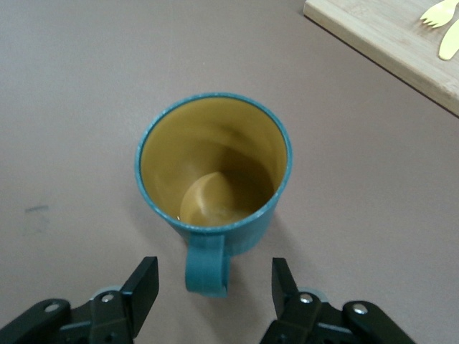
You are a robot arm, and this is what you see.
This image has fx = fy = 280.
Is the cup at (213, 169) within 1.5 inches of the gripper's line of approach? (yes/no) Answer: No
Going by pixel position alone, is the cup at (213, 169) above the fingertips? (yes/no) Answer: Yes
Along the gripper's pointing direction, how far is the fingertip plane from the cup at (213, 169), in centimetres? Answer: About 8.1 centimetres
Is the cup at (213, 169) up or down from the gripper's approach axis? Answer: Up
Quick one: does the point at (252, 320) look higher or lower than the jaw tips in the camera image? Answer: Lower
